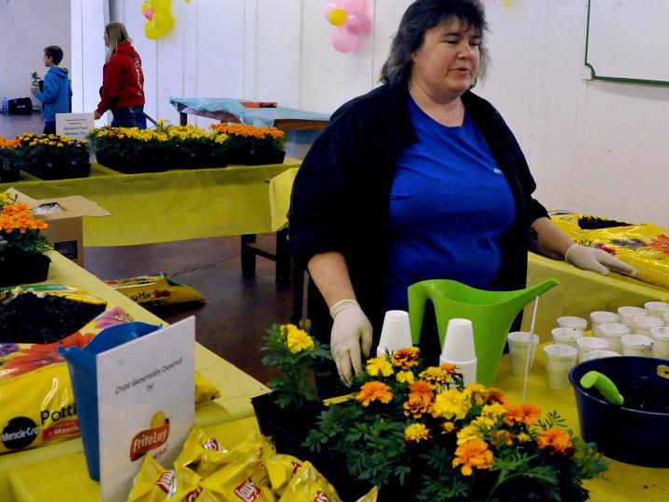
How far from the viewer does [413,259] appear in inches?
74.4

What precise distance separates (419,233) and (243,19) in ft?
24.0

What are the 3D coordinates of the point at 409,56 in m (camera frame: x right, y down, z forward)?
(0.16, -0.43, 1.93)

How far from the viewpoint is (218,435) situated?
1507mm

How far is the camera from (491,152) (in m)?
2.01

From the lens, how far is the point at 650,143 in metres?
4.77

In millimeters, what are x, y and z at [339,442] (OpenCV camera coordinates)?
(6, 257, 1180)

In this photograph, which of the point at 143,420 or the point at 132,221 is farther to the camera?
the point at 132,221

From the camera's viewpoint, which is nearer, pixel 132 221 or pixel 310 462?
pixel 310 462

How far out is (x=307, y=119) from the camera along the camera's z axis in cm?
701

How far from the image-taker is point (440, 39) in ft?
6.13

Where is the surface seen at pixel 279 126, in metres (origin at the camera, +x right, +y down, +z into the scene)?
(-0.43, -0.97, 6.84)

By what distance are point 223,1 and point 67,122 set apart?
5.05 metres

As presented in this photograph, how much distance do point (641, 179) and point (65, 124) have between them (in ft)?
10.1

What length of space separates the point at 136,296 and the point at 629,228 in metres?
2.38

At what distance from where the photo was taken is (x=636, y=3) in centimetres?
469

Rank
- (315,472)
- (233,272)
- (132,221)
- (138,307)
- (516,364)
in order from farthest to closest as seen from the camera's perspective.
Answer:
1. (233,272)
2. (132,221)
3. (138,307)
4. (516,364)
5. (315,472)

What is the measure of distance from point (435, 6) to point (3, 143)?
9.03 feet

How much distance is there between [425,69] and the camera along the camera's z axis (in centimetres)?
189

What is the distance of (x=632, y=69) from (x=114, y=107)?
416 centimetres

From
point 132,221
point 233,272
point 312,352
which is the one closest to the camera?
point 312,352

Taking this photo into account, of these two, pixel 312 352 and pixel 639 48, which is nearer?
pixel 312 352

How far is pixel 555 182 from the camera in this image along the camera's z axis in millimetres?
5457
